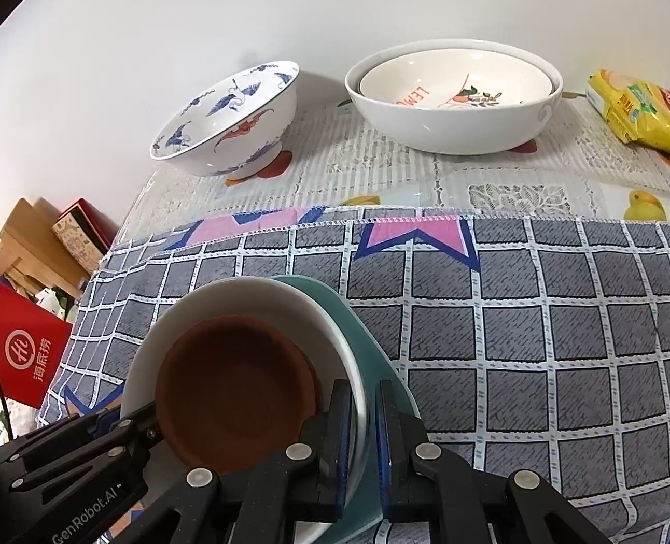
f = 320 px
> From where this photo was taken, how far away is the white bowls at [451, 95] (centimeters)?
29.3 cm
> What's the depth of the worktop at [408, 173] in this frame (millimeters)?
255 mm
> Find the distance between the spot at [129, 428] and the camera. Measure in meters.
0.102 m
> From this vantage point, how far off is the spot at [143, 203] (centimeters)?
39.6 cm
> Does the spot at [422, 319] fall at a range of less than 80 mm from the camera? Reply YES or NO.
NO
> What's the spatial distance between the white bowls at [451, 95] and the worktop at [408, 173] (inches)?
5.3 in
